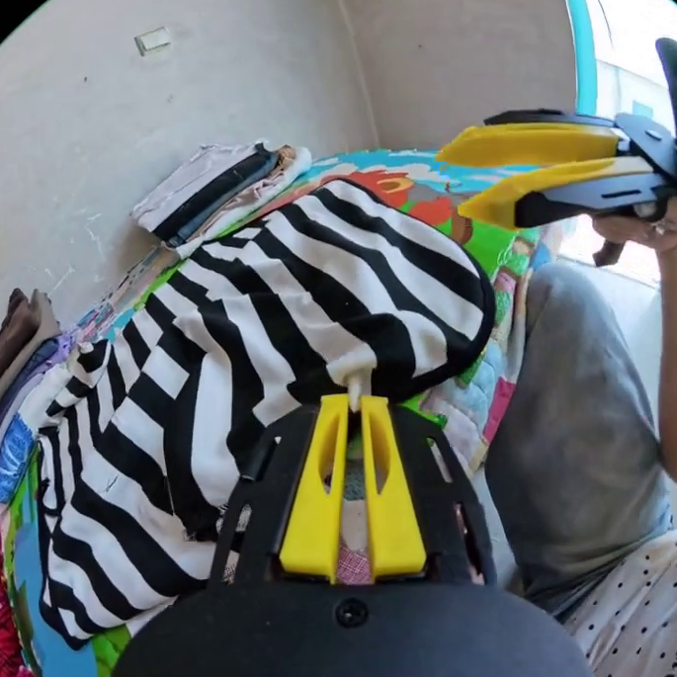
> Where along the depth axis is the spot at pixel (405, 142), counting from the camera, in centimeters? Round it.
155 centimeters
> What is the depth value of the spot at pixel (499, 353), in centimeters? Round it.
27 centimeters
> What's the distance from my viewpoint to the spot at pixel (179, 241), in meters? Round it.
0.66 meters
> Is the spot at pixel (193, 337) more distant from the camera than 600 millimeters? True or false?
False
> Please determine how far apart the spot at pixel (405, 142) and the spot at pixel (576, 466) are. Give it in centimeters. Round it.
193 centimeters
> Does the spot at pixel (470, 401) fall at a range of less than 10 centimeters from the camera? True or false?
False
